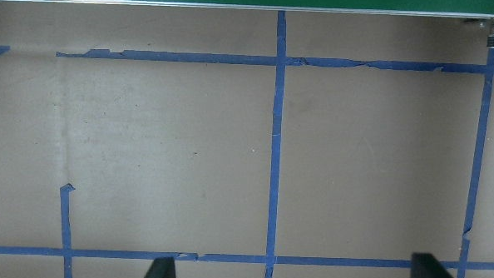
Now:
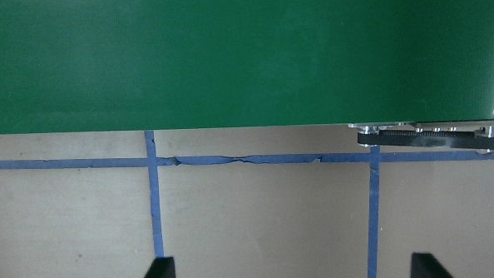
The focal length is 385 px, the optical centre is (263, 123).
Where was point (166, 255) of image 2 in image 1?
[282, 156]
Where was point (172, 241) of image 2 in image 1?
[290, 142]
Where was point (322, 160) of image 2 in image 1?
[442, 69]
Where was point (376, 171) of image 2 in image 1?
[489, 83]
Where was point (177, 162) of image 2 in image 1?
[305, 63]
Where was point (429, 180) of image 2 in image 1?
out of view
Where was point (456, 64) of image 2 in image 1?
out of view
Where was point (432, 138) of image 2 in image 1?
out of view
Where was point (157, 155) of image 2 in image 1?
[287, 54]
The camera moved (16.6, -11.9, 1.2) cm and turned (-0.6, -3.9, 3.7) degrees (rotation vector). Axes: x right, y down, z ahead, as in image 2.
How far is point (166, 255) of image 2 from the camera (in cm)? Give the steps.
Same point in image 1: (282, 156)
Lens distortion: small
Without the rotation = (282, 156) rotated by (0.6, 3.9, -3.7) degrees = (310, 150)
Parallax in x = 310 - 166 = 144 px
Pixels from centre = 310 - 263 = 47 px
Depth = (focal length · move right - pixels from centre · move ahead) / parallax = (385 · 16.6 - 47 · 1.2) / 144 = (6391 - 56.4) / 144 = 6334.6 / 144 = 44.0 cm
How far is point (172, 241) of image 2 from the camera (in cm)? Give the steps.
Same point in image 1: (290, 142)
Lens distortion: small
Without the rotation = (290, 142) rotated by (0.6, 3.9, -3.7) degrees = (318, 135)
Parallax in x = 318 - 172 = 146 px
Pixels from centre = 318 - 263 = 55 px
Depth = (focal length · move right - pixels from centre · move ahead) / parallax = (385 · 16.6 - 55 · 1.2) / 146 = (6391 - 66) / 146 = 6325 / 146 = 43.3 cm
